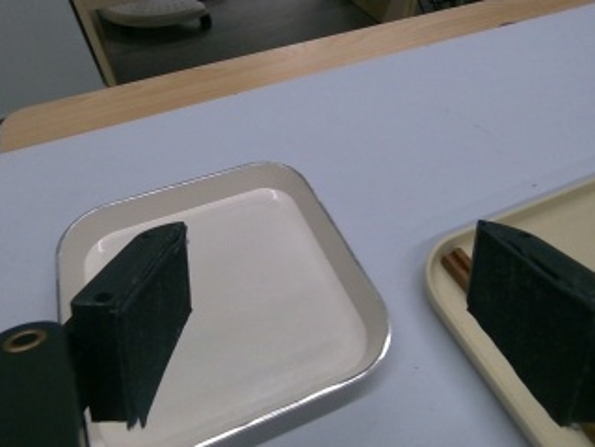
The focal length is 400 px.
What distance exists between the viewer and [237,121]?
321 millimetres

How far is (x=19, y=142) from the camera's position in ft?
1.109

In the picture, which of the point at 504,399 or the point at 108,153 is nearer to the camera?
the point at 504,399

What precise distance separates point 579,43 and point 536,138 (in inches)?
6.81

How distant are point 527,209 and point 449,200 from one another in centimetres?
4.5

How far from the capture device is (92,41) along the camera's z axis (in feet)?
3.834

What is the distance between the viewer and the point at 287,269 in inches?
9.15

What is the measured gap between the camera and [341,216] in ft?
0.846

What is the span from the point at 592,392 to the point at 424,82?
33.0 centimetres

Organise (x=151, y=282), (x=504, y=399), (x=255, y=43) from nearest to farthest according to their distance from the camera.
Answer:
(x=151, y=282)
(x=504, y=399)
(x=255, y=43)

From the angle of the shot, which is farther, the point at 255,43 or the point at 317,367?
the point at 255,43

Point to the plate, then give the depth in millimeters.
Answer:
[264, 270], 231 millimeters

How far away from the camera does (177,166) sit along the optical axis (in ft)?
0.946

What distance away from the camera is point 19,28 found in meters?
1.054

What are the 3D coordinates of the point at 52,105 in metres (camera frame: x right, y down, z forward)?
(-0.232, -0.112, 0.371)

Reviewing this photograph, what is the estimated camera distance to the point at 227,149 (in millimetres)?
299

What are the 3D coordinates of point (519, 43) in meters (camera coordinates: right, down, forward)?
(0.218, -0.177, 0.399)

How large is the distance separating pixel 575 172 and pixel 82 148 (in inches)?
14.11
